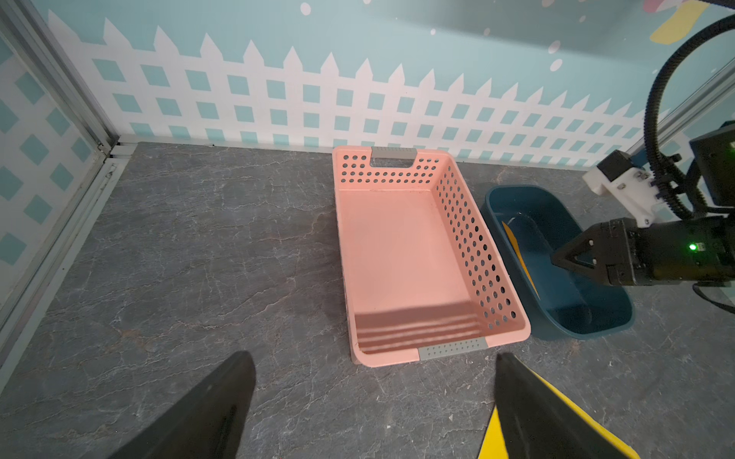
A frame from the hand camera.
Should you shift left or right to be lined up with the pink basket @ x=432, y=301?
right
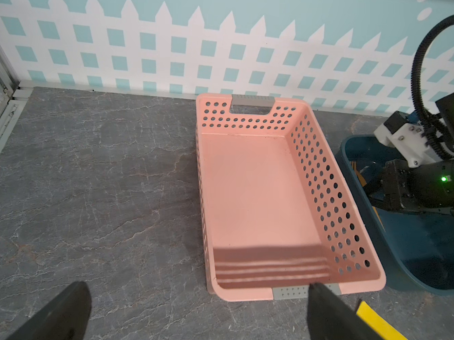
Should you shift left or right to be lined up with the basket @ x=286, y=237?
right
